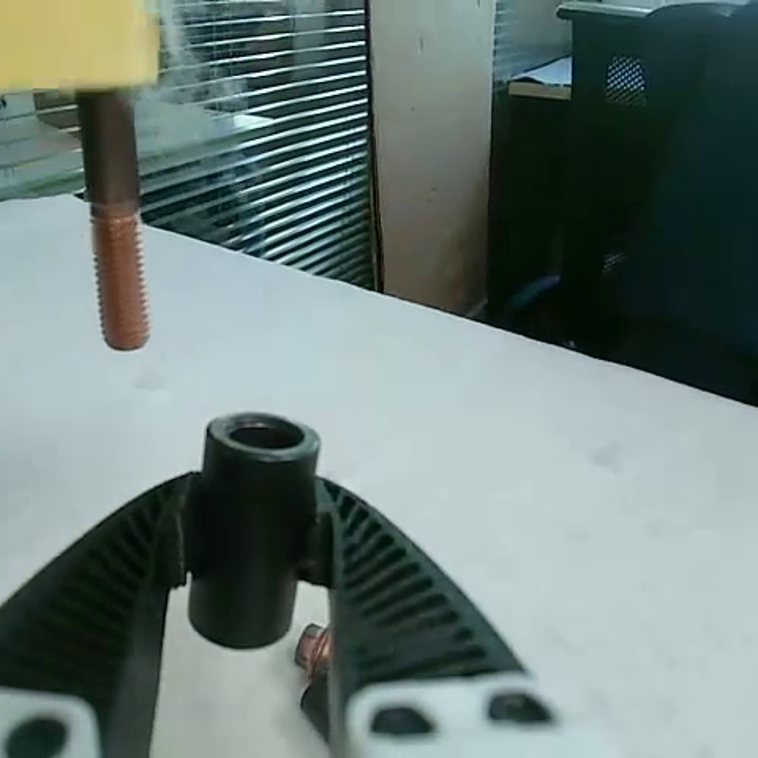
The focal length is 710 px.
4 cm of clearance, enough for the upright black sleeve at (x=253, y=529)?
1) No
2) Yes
2)
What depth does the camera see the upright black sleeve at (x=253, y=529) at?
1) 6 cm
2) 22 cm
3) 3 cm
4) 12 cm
4)
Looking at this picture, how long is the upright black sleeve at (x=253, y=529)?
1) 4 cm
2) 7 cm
1)
